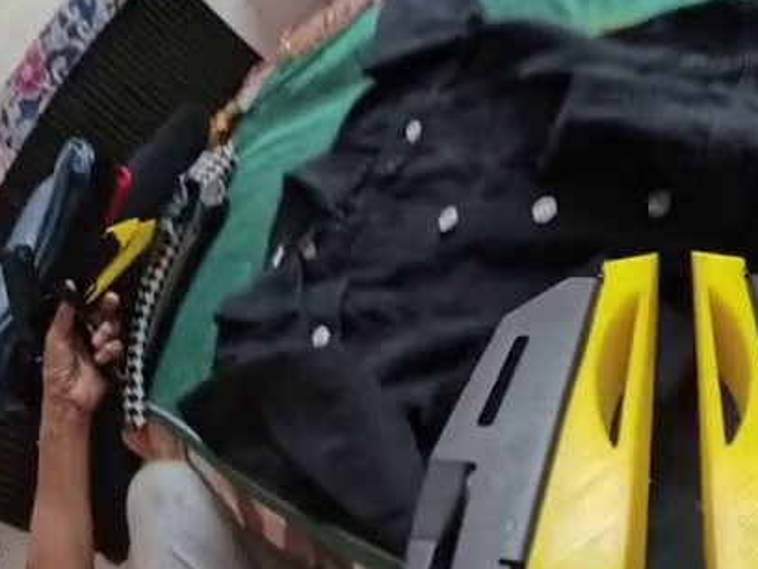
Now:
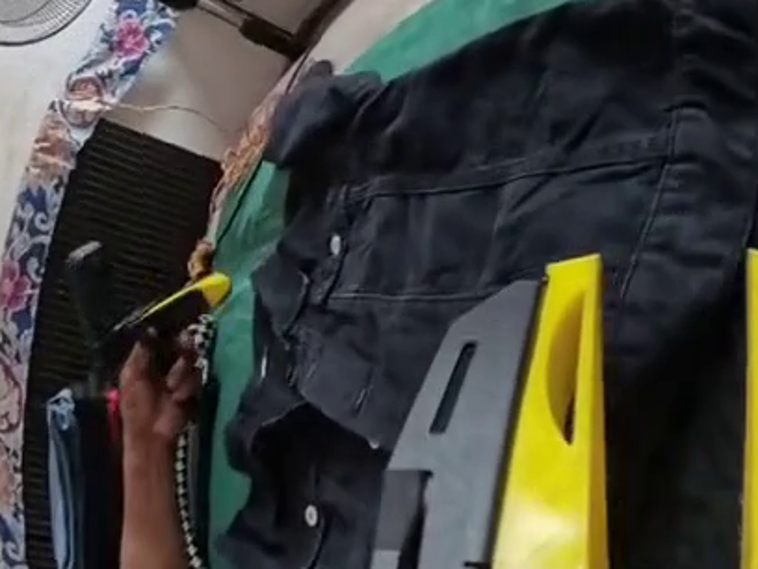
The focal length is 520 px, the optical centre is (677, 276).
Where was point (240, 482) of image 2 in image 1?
[248, 268]
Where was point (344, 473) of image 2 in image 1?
[451, 182]
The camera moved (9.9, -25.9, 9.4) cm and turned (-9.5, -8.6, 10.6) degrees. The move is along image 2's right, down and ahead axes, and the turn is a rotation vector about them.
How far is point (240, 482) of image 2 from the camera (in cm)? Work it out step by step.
Match in image 1: (248, 268)
Lens distortion: too large to triangulate
Estimated depth: about 47.0 cm
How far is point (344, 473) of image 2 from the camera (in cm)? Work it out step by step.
Match in image 1: (451, 182)
Lens distortion: too large to triangulate
Estimated depth: about 32.0 cm
